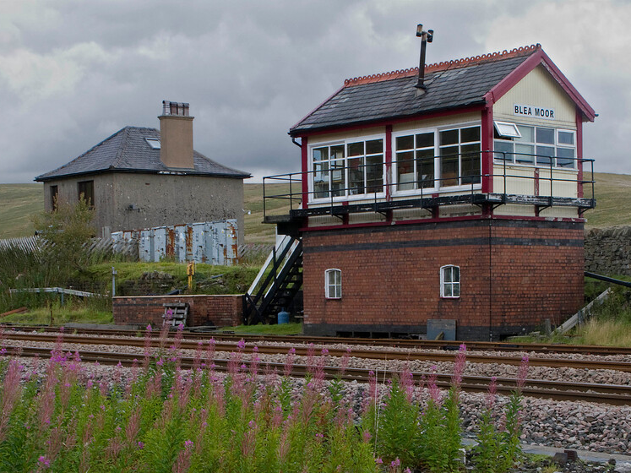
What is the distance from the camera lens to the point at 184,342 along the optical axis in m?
20.0

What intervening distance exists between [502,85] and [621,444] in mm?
14016

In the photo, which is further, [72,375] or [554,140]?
[554,140]

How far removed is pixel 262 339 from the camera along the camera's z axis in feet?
69.6

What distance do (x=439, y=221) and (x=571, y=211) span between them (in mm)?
3883

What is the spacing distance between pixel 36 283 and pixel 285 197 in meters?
13.3

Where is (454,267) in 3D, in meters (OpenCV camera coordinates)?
(3.39, 0.75, 21.68)

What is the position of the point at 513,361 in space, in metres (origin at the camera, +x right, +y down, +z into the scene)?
(3.31, 2.09, 14.93)

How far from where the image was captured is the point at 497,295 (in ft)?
69.2

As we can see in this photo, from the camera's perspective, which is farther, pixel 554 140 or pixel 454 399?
pixel 554 140

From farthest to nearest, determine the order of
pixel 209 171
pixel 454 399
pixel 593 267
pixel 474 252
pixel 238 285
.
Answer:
pixel 209 171, pixel 238 285, pixel 593 267, pixel 474 252, pixel 454 399

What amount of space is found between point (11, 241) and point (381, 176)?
23581 mm

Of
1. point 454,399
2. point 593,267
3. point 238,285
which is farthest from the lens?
point 238,285

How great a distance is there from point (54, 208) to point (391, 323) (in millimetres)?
25748

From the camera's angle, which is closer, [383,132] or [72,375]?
[72,375]

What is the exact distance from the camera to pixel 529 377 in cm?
1342

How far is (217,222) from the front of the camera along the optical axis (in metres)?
39.0

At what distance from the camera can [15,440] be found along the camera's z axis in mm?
6856

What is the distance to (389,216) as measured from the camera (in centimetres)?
2292

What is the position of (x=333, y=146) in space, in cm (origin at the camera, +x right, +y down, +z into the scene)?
(49, -247, 2448)

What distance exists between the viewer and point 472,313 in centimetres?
2118

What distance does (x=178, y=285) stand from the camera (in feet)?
106

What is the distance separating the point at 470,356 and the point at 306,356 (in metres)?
3.08
